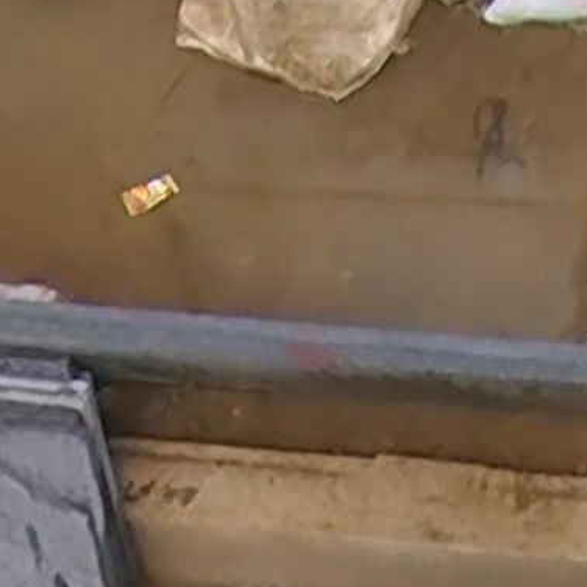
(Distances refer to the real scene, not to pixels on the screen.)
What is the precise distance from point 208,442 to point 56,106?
2.554 feet

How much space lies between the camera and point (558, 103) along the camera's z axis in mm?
1805

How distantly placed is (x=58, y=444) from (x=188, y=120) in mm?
834

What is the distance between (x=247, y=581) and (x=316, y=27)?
0.884 metres

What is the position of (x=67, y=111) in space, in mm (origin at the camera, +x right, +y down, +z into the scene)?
(-399, -323, 2001)

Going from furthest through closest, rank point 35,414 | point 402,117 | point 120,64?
1. point 120,64
2. point 402,117
3. point 35,414

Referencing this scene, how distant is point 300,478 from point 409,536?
0.169 metres

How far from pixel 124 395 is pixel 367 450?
342mm

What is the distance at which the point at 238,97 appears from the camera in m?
1.874

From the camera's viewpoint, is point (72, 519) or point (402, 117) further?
point (402, 117)

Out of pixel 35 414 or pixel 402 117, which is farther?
pixel 402 117

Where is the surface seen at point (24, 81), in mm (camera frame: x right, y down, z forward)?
(-490, -386, 2060)

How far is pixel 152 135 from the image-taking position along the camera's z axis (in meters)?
1.914

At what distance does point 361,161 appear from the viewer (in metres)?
1.857

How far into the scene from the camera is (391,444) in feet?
4.989

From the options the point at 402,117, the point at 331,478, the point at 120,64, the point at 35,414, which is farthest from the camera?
the point at 120,64

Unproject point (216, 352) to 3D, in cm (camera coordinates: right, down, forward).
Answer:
(-7.0, 5.3, 103.5)

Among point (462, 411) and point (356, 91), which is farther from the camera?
point (356, 91)

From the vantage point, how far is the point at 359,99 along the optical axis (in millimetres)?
1843

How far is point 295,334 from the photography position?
1006 mm

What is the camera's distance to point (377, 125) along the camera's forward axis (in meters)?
1.825

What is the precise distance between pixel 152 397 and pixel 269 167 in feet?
1.749

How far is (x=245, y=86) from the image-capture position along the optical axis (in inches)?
74.34
